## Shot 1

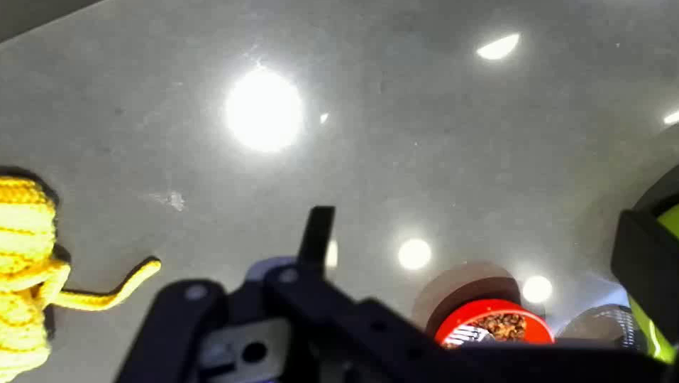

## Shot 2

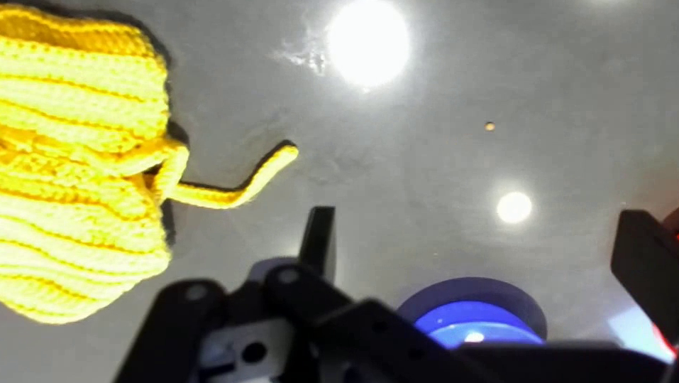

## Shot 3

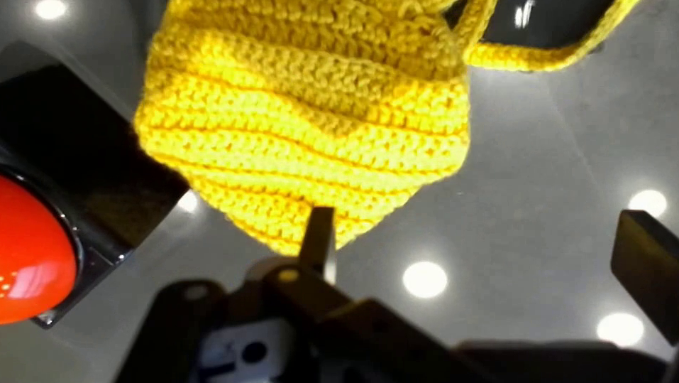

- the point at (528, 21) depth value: 25 cm
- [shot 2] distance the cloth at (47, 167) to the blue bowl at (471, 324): 32 cm
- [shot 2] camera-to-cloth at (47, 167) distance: 35 cm
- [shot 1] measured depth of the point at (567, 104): 48 cm
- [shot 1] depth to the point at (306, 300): 11 cm
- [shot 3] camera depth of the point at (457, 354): 9 cm
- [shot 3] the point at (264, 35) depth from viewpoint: 24 cm
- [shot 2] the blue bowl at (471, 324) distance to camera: 40 cm
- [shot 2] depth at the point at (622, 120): 35 cm
